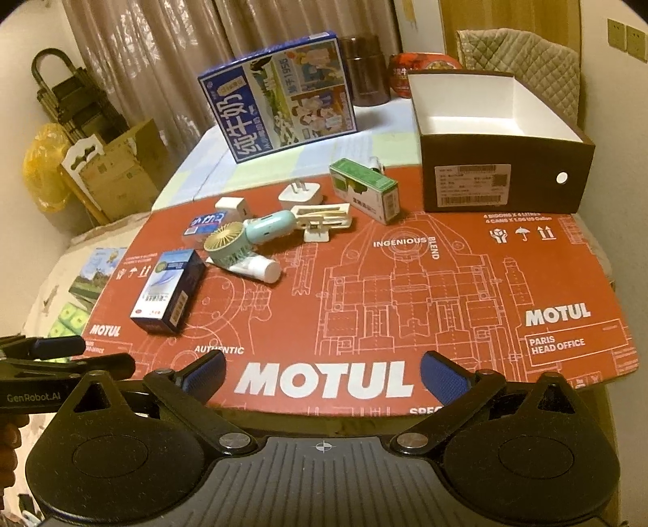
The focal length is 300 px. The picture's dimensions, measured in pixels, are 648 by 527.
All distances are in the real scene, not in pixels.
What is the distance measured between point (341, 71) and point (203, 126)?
60.65 inches

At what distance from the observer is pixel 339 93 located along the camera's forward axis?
51.6 cm

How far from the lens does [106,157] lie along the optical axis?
1.048 m

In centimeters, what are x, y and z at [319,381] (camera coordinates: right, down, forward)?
(-0.3, 9.6, 28.0)

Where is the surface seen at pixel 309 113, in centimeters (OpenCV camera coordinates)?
(-2.6, -33.8, 54.9)

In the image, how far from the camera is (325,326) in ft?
1.041

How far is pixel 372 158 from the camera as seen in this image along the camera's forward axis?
482 mm

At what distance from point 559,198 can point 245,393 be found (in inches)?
18.27

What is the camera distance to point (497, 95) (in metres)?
0.481

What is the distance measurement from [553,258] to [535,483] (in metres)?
0.359

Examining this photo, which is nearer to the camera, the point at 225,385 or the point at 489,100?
the point at 225,385

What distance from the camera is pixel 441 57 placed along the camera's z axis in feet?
1.811

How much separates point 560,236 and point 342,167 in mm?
323

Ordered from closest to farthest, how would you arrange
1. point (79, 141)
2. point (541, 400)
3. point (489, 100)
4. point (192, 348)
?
point (541, 400)
point (192, 348)
point (489, 100)
point (79, 141)

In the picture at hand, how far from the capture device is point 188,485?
41 mm

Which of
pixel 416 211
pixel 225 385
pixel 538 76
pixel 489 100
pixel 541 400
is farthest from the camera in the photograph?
pixel 538 76

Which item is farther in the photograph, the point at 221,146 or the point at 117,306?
the point at 221,146

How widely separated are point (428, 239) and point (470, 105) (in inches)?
16.20

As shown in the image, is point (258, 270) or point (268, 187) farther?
point (268, 187)

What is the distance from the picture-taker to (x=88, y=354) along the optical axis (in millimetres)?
372

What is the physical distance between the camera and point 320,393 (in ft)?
0.892

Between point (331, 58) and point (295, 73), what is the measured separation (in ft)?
0.247

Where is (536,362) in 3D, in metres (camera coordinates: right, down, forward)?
(0.205, 0.079, 0.231)
